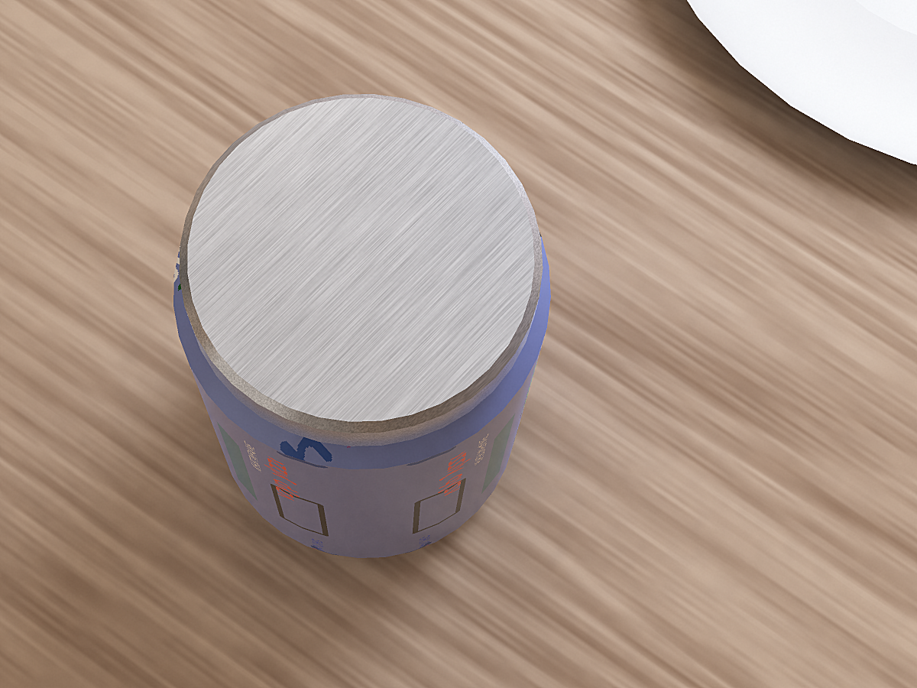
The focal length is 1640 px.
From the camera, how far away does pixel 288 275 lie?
14.01 inches

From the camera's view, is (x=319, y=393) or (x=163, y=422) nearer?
(x=319, y=393)

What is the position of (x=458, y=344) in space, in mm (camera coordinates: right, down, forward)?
(0, 0, 353)

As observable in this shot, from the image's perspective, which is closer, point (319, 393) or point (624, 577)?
point (319, 393)

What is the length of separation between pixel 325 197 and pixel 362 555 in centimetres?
13.5

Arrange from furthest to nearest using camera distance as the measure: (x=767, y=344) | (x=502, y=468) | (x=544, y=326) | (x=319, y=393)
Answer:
(x=767, y=344) > (x=502, y=468) > (x=544, y=326) > (x=319, y=393)

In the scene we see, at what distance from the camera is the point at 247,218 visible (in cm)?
36.0

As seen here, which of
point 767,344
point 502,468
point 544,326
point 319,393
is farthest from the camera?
point 767,344

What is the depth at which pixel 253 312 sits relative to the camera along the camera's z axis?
0.353m

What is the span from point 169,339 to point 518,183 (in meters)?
0.161

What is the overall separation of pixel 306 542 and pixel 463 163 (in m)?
0.140

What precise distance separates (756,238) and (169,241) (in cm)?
18.0

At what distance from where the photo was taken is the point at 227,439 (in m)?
0.399

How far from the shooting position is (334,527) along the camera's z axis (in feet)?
1.403

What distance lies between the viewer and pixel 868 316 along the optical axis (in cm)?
50.0

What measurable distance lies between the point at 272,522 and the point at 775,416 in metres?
0.152

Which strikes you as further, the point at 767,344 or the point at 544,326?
the point at 767,344

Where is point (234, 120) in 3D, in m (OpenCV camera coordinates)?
(-0.070, -0.070, 0.511)

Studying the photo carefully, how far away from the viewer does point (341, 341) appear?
352mm

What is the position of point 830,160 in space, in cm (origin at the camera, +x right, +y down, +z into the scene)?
(11.7, -5.8, 51.5)

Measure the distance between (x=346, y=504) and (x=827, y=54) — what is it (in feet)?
0.739

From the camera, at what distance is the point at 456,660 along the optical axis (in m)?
0.462

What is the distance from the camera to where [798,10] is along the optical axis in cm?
52.0
